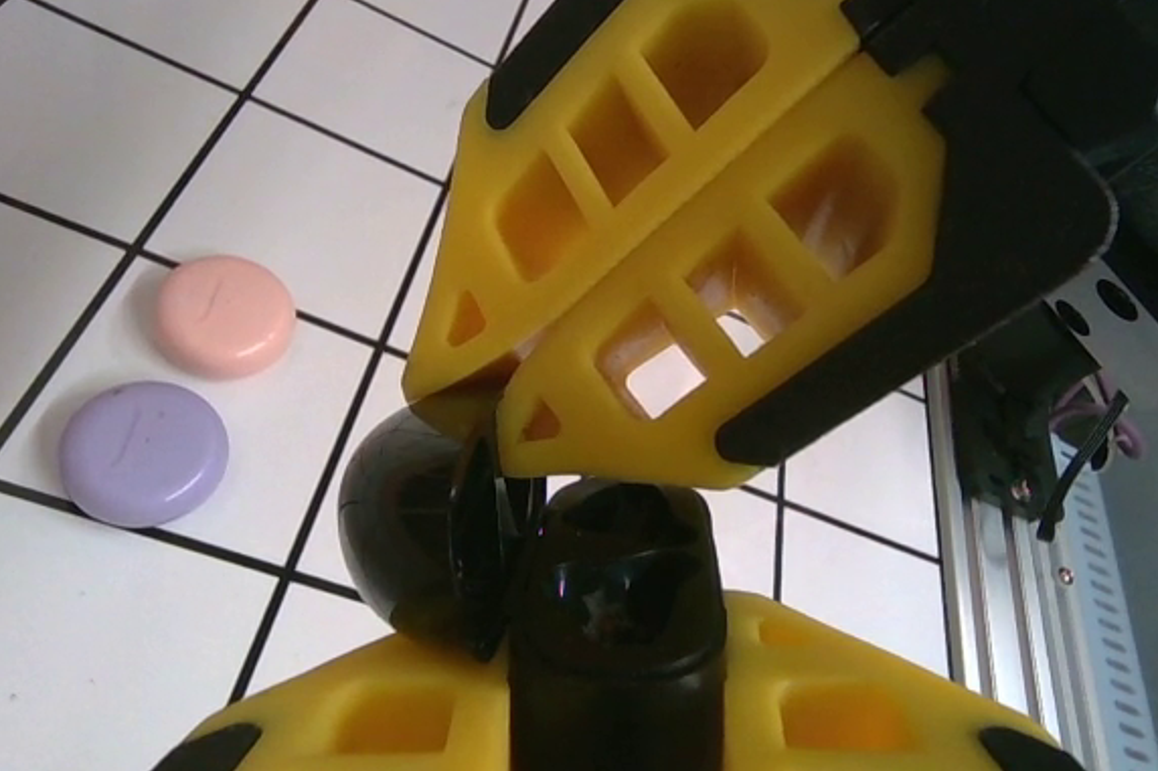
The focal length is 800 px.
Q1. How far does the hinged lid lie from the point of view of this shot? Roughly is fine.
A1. 0.07 meters

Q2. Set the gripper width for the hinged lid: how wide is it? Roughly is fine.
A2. 0.02 meters

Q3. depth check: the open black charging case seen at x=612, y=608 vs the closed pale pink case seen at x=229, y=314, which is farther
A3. the closed pale pink case

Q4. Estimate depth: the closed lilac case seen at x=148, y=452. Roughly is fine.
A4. 0.26 meters

